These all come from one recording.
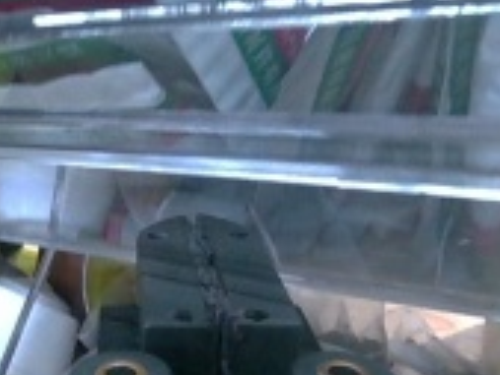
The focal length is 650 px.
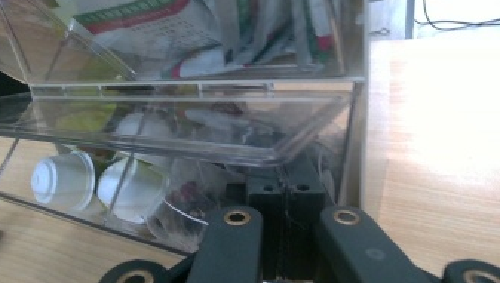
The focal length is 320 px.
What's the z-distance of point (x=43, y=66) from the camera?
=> about 22.1 centimeters
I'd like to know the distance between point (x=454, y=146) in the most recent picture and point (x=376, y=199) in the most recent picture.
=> about 10.1 centimeters
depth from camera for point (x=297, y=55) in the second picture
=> about 14.3 centimeters
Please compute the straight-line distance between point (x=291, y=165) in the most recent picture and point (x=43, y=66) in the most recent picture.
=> about 20.8 centimeters
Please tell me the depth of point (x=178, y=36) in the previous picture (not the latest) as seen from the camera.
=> about 9.8 centimeters
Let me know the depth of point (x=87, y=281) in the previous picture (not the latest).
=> about 21.1 centimeters
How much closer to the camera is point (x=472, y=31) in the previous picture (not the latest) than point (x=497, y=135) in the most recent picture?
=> 16.4 centimeters
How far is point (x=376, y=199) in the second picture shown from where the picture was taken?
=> about 22.6 centimeters
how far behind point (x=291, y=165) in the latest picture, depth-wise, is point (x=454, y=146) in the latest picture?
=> about 17.5 centimeters
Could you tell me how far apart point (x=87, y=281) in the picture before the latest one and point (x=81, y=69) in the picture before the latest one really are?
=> about 13.8 centimeters
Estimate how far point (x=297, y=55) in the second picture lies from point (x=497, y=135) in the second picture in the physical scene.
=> about 22.4 centimeters
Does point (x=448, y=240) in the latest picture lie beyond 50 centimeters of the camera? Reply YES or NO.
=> NO
